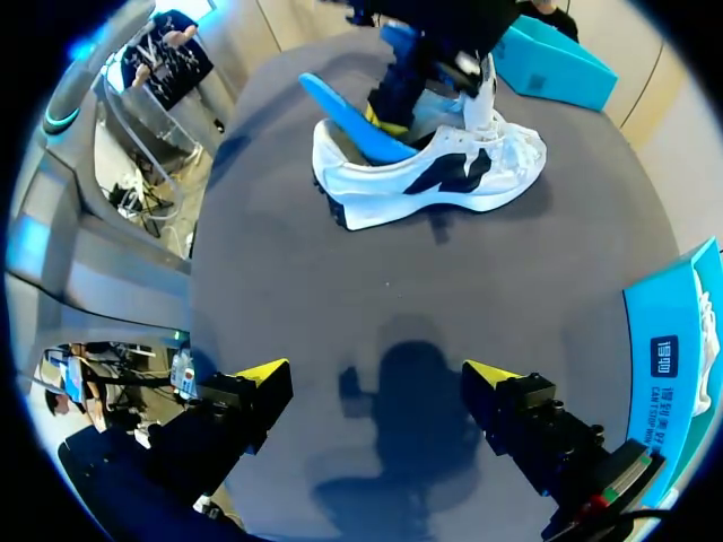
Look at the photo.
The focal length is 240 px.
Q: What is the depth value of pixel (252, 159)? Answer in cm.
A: 34.1 centimetres.
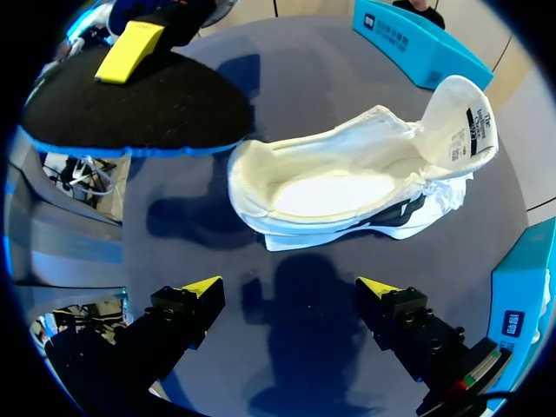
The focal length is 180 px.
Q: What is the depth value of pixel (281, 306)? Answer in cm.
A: 18.9 centimetres.
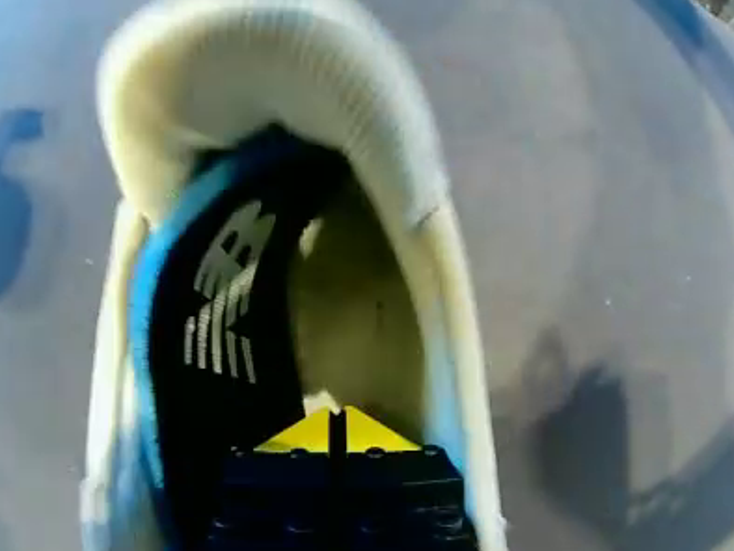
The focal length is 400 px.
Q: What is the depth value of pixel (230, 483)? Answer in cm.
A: 6.7 centimetres.
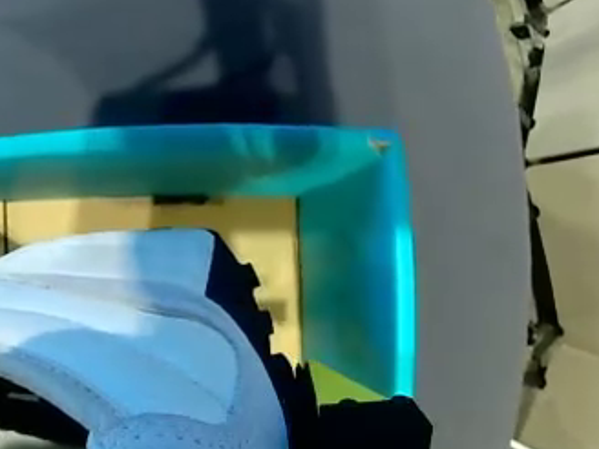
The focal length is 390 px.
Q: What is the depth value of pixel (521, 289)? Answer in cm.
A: 33.2 centimetres.
